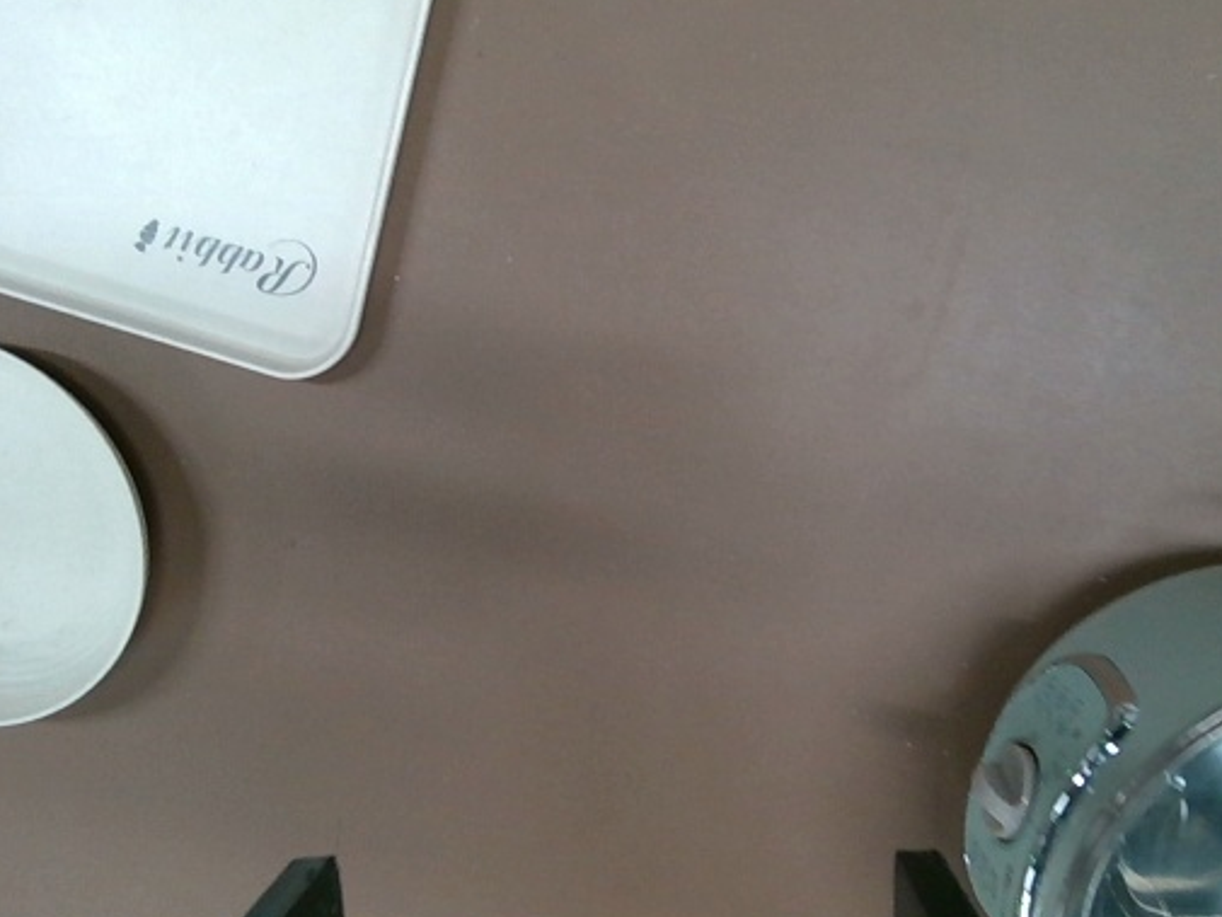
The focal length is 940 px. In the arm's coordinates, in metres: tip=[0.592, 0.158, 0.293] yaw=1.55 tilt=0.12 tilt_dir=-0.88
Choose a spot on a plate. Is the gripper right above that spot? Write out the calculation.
Plate: pixel (22, 514)
Where the gripper would land: (707, 535)
Offset right in the image ≈ -0.345 m
Offset up in the image ≈ 0.011 m
Image right, in the arm's axes = (cos(yaw), sin(yaw)) = (cos(1.55), sin(1.55)) = (0.021, 1.000)
Image up, in the arm's axes = (-sin(yaw), cos(yaw)) = (-1.000, 0.021)
Move = offset right × image right + offset up × image up = -0.345 × (0.021, 1.000) + 0.011 × (-1.000, 0.021) = (-0.018, -0.345) m
New position = tip + move = (0.592, 0.158) + (-0.018, -0.345) = (0.574, -0.187) m
Distance to move = √((-0.018)² + (-0.345)²) = 0.345 m
Lined up (within 0.02 m)? 0.345 ≥ 0.02, so no
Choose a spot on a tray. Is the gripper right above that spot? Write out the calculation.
Tray: pixel (151, 136)
Where the gripper would land: (707, 535)
Offset right in the image ≈ -0.255 m
Offset up in the image ≈ 0.188 m
Image right, in the arm's axes = (cos(yaw), sin(yaw)) = (cos(1.55), sin(1.55)) = (0.021, 1.000)
Image up, in the arm's axes = (-sin(yaw), cos(yaw)) = (-1.000, 0.021)
Move = offset right × image right + offset up × image up = -0.255 × (0.021, 1.000) + 0.188 × (-1.000, 0.021) = (-0.193, -0.251) m
New position = tip + move = (0.592, 0.158) + (-0.193, -0.251) = (0.399, -0.093) m
Distance to move = √((-0.193)² + (-0.251)²) = 0.317 m
Lined up (within 0.02 m)? 0.317 ≥ 0.02, so no
